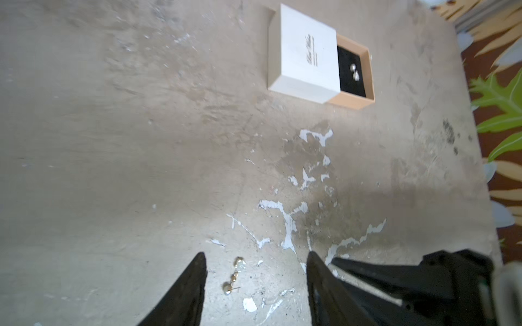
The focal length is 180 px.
The sideways correction needed to align the end effector with the box at pixel <303, 42> is 0.056 m right.
Judging by the wrist camera, the tool tip reaches alignment with the box at pixel <303, 42> by moving up.
The gripper's remaining advance to be level with the box at pixel <303, 42> is 0.207 m.
